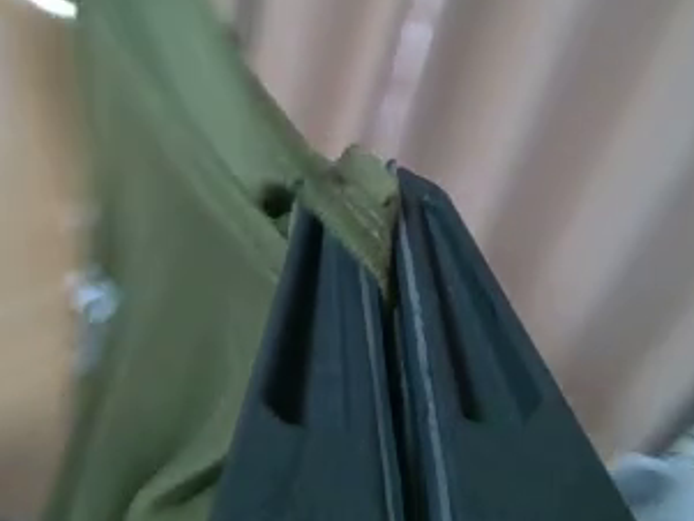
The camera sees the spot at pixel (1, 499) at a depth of ninety-eight centimetres.
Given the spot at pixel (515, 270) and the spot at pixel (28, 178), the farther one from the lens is the spot at pixel (28, 178).
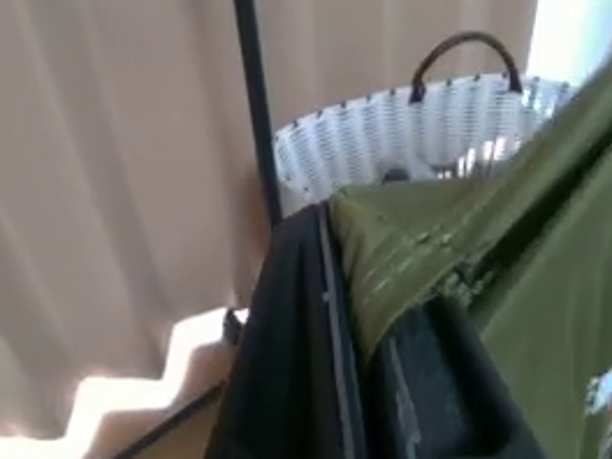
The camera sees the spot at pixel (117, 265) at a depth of one hundred six centimetres.
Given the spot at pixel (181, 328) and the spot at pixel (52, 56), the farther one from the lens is the spot at pixel (181, 328).
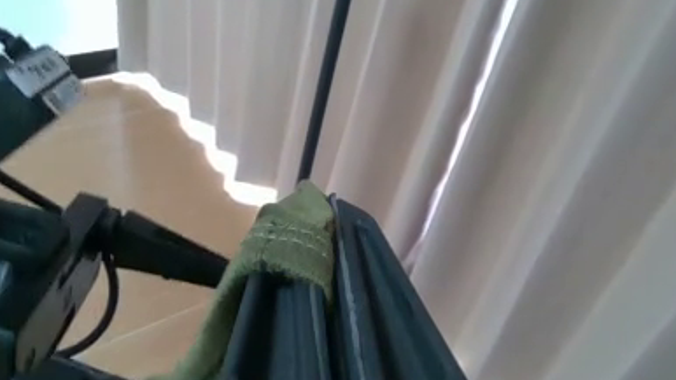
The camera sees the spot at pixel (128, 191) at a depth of one hundred forty-four centimetres.
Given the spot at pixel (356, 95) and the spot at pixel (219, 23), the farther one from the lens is the spot at pixel (219, 23).
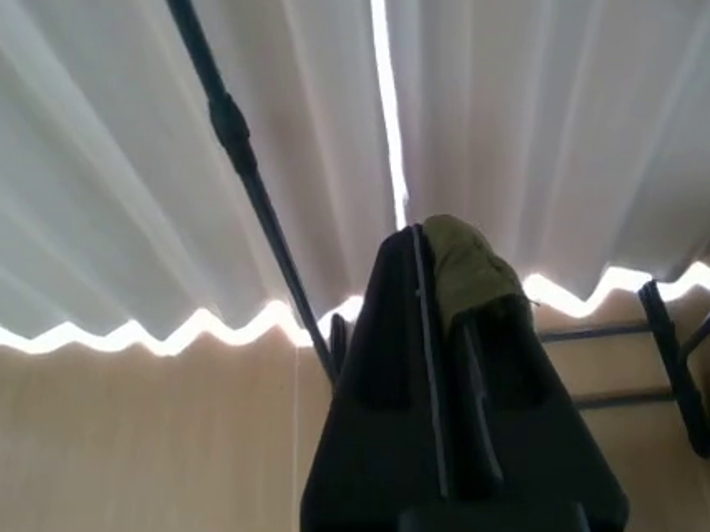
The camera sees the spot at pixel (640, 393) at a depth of one hundred thirteen centimetres.
